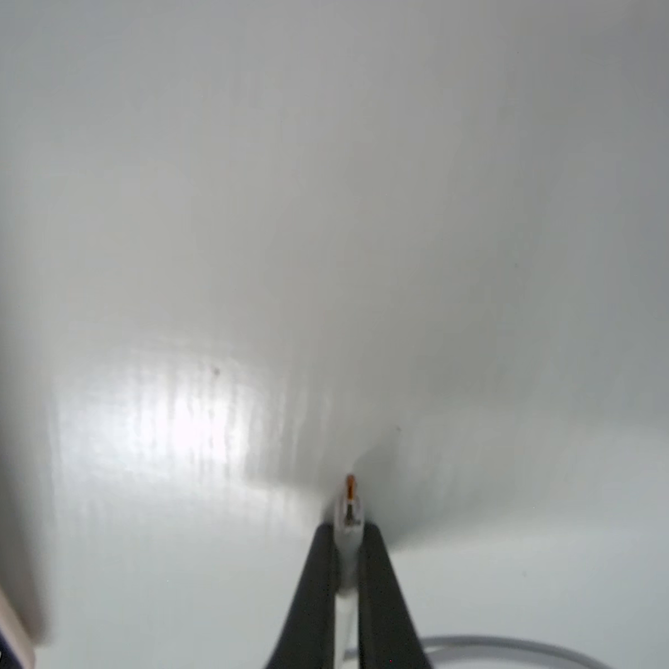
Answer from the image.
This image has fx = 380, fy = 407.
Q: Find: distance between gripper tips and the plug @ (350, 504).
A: Around 13 mm, I'd say.
